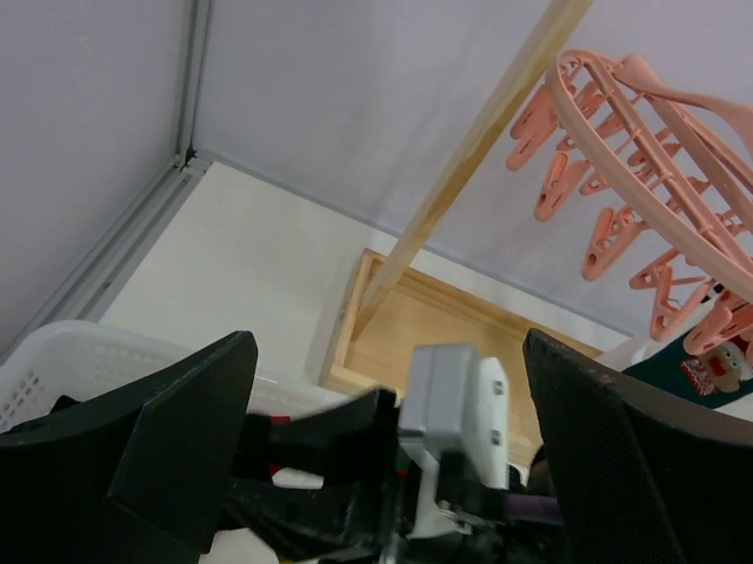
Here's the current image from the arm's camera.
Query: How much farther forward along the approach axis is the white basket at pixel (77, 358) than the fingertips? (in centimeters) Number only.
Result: 13.5
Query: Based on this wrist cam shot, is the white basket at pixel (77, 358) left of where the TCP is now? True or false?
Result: true
